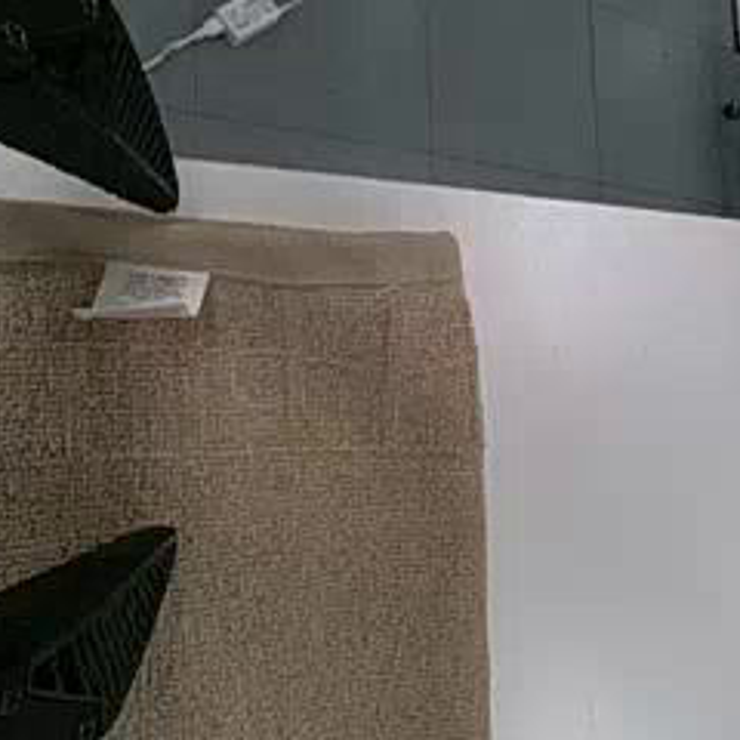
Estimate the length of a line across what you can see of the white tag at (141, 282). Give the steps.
True size ~ 1.5 cm
Edge pixels: (141, 265), (142, 315)
Size in pixels = sqrt((142 - 141)**2 + (315 - 265)**2) = 50 px
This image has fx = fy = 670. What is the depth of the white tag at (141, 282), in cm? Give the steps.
Depth = focal length * true size / size in pixels = 670 * 1.5 / 50 = 20.1 cm
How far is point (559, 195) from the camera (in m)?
1.347
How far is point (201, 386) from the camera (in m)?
0.201
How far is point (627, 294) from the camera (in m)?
0.290
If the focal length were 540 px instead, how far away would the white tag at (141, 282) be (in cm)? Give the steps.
Depth = focal length * true size / size in pixels = 540 * 1.5 / 50 = 16.2 cm
